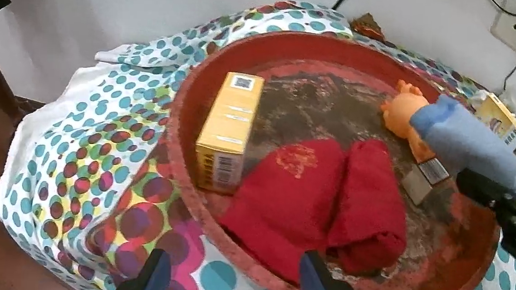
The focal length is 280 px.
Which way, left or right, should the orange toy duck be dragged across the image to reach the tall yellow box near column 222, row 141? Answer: Left
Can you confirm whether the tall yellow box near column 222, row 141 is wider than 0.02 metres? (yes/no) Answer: Yes
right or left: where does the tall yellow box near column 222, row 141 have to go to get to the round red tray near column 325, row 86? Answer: Right
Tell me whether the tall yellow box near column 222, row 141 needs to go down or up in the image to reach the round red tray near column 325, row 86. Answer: Up
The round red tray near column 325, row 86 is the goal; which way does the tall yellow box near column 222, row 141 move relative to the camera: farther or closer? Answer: Farther
